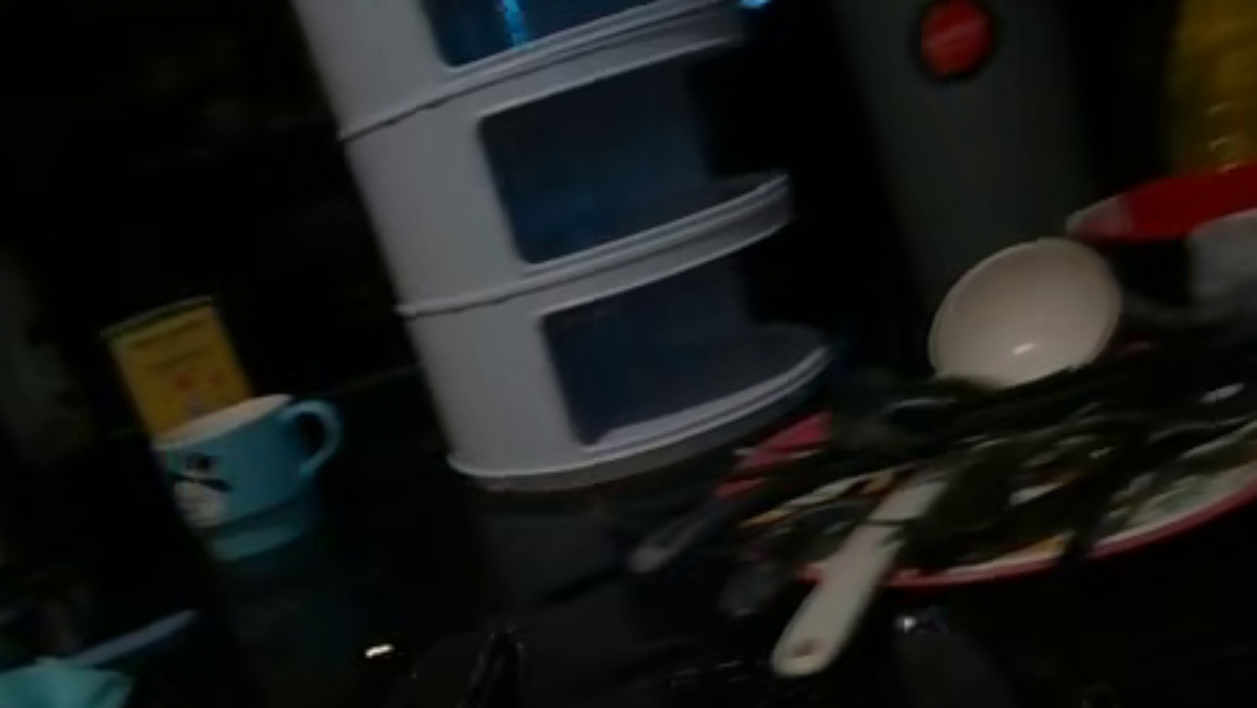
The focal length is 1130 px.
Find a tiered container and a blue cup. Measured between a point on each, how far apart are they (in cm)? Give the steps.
Tiered container: at (578, 270), depth ≈ 56.8 cm
Blue cup: at (240, 465), depth ≈ 65.5 cm
Offset across the image ≈ 22.2 cm
Depth offset = 65.5 − 56.8 = 8.7 cm
Total distance = √(offset across the image² + depth offset²) = √(22.2² + 8.7²) = 23.8 cm
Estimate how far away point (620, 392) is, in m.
0.66
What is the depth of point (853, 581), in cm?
34.4
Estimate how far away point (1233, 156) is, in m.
0.69
